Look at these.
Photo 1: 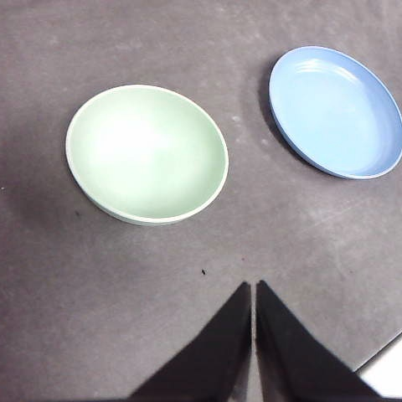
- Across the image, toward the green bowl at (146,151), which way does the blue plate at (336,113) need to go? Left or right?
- left
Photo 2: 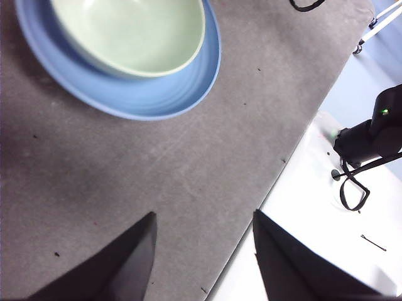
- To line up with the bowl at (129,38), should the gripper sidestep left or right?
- left
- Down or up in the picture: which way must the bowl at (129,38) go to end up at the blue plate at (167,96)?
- down
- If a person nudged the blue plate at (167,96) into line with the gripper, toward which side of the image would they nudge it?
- right
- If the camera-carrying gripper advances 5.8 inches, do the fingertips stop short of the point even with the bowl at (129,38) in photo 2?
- yes
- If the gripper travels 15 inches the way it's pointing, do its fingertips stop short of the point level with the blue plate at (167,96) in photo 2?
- no
